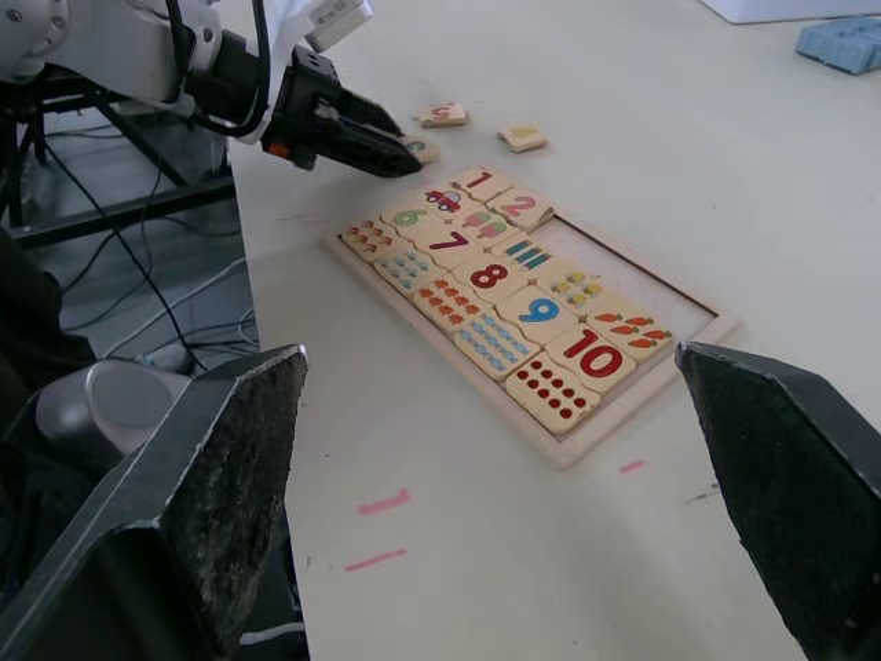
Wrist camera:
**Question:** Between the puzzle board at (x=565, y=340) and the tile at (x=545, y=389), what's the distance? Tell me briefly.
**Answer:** They're about 30 mm apart.

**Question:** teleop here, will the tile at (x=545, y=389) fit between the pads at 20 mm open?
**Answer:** no

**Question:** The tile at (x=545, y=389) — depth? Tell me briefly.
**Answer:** 239 mm or so.

